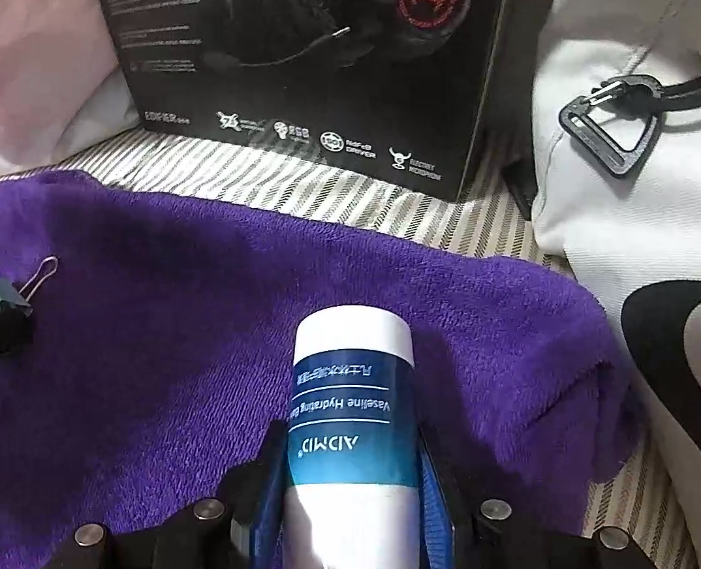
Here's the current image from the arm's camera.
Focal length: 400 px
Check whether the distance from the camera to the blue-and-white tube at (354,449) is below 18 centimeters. yep
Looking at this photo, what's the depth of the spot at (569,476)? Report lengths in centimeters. 8.5
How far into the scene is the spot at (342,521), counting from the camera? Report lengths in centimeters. 7.6
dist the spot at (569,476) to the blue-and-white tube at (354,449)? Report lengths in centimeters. 5.9
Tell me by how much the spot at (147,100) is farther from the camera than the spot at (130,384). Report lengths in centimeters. 7.7
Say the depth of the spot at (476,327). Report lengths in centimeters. 12.0
